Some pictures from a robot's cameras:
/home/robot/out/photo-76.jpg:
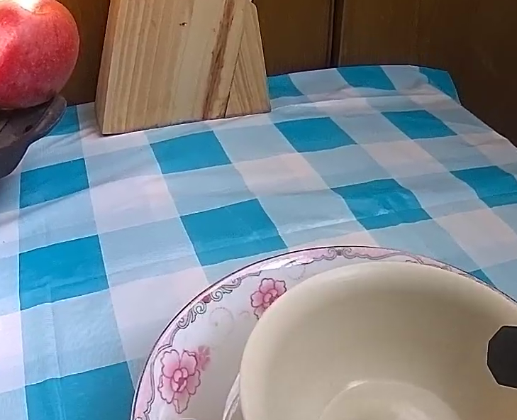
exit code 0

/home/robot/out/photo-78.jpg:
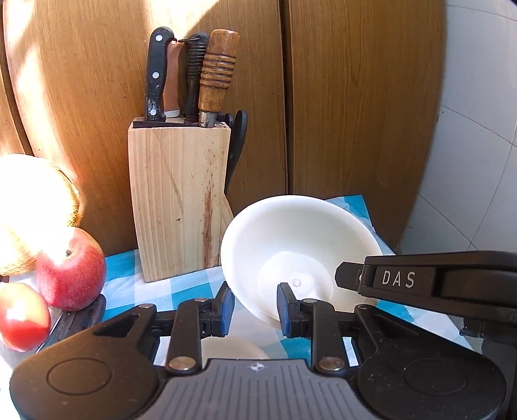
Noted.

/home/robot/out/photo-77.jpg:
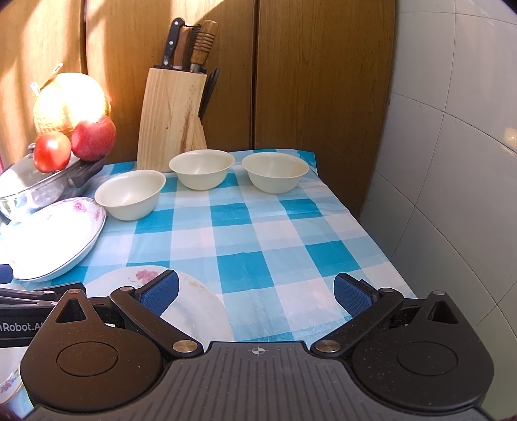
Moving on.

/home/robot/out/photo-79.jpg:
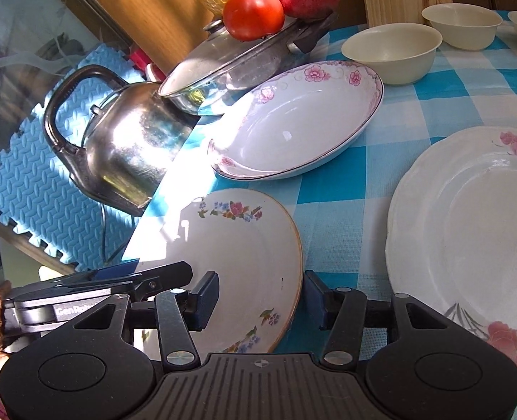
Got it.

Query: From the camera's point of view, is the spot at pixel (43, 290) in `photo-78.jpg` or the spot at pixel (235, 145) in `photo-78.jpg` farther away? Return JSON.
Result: {"answer": "spot at pixel (235, 145) in `photo-78.jpg`"}
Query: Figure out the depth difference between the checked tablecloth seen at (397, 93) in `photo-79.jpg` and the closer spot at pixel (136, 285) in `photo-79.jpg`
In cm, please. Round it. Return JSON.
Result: {"answer_cm": 8}
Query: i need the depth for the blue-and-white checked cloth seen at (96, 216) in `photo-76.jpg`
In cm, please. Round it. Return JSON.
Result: {"answer_cm": 36}
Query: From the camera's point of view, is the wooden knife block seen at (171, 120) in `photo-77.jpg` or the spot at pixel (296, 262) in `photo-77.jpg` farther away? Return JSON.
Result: {"answer": "wooden knife block seen at (171, 120) in `photo-77.jpg`"}
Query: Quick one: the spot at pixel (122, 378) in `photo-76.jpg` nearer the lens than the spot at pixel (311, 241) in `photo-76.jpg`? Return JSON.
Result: {"answer": true}
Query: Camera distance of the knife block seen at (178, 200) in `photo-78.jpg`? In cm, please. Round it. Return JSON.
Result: {"answer_cm": 29}
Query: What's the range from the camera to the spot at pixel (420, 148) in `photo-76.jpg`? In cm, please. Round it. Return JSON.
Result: {"answer_cm": 46}
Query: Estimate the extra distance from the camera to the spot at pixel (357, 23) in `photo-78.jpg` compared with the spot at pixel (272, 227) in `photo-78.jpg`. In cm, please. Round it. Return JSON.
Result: {"answer_cm": 10}
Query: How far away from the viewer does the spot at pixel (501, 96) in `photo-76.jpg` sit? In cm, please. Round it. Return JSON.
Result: {"answer_cm": 69}
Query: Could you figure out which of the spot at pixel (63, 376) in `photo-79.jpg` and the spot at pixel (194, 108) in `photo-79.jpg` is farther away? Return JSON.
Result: {"answer": "spot at pixel (194, 108) in `photo-79.jpg`"}
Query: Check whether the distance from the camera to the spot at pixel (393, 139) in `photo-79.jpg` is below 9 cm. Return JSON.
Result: {"answer": false}
